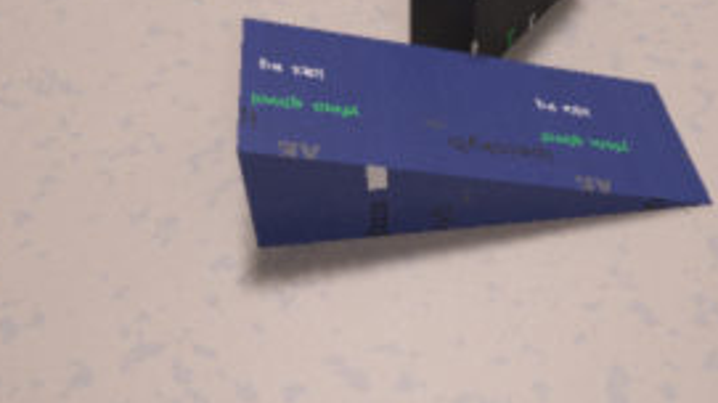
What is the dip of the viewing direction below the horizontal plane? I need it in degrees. ~50 deg
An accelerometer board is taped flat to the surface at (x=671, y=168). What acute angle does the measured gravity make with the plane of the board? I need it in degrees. ~74 deg
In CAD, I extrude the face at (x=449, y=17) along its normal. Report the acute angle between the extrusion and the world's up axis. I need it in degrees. ~90 deg
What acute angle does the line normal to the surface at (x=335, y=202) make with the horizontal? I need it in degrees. ~0 deg
